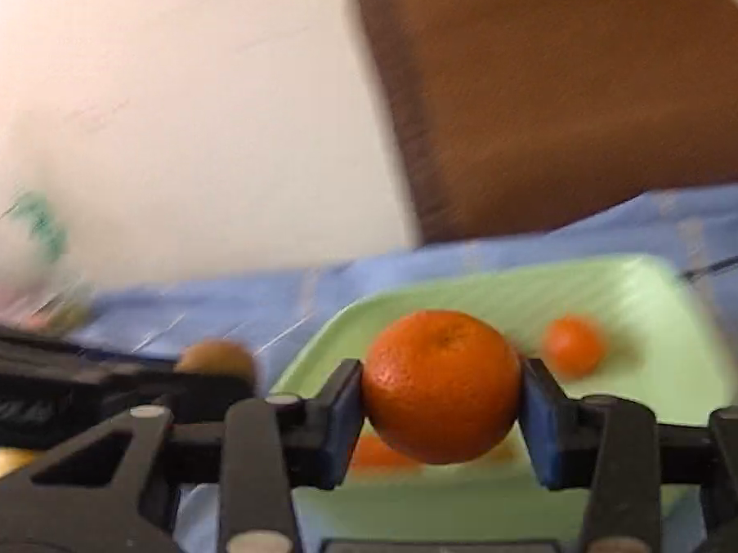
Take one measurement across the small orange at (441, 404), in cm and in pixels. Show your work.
Physical span ≈ 3.4 cm
Edges: (441, 310), (441, 463)
Span in the image = 463 − 310 = 153 px
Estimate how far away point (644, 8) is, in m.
0.40
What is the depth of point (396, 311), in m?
0.34
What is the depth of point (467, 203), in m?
0.48
